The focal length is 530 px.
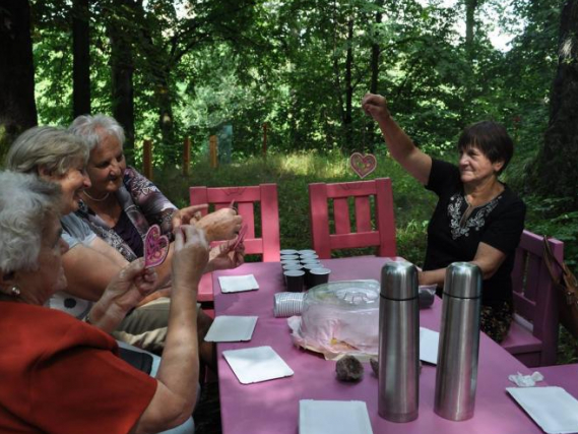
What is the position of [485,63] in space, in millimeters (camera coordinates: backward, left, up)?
(-14552, -5239, 4121)

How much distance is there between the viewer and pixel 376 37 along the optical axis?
13.1 meters

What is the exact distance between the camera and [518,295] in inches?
116

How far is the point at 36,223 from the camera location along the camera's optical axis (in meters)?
1.28

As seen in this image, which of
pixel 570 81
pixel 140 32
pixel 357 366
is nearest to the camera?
pixel 357 366

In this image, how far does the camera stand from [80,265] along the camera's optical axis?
2135mm

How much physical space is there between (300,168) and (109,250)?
815cm

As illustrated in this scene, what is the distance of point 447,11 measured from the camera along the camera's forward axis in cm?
1414

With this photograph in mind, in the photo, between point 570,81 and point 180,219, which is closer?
point 180,219

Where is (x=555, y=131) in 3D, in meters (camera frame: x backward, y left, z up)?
(-5.69, -2.75, 0.89)

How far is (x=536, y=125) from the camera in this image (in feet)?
35.1

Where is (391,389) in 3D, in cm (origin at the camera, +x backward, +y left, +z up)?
(-141, -26, -44)

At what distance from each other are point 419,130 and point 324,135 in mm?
2788

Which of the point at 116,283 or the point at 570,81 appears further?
the point at 570,81

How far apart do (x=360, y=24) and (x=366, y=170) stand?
36.2 feet

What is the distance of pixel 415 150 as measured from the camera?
10.5 feet

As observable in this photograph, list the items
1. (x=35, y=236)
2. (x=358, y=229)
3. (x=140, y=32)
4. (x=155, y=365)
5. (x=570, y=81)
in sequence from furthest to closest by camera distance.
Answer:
(x=140, y=32) > (x=570, y=81) > (x=358, y=229) > (x=155, y=365) > (x=35, y=236)

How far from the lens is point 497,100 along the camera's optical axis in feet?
48.9

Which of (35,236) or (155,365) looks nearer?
(35,236)

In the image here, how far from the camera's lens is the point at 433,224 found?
3.01m

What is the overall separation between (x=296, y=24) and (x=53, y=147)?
11.4m

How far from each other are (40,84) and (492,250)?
16.9 m

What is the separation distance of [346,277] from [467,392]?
130 cm
